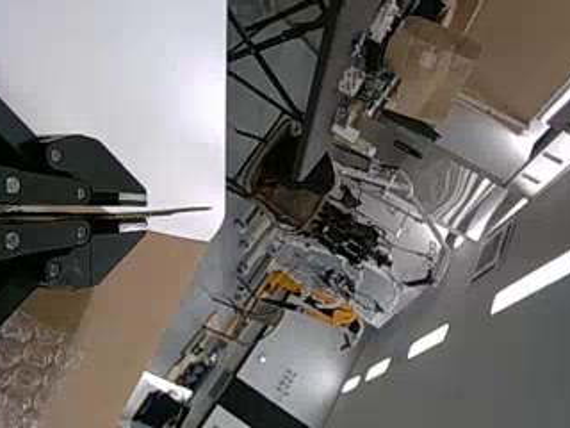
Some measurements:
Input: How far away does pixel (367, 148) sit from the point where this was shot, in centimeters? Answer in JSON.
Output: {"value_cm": 153.2}
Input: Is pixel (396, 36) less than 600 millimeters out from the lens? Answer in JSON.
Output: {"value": false}
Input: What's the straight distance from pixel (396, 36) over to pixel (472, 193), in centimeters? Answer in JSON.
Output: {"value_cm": 352.2}
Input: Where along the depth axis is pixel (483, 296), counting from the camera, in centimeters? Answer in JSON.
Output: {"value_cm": 458.9}
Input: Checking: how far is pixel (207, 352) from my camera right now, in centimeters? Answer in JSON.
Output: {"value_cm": 517.6}
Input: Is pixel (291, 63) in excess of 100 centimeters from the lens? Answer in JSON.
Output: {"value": true}
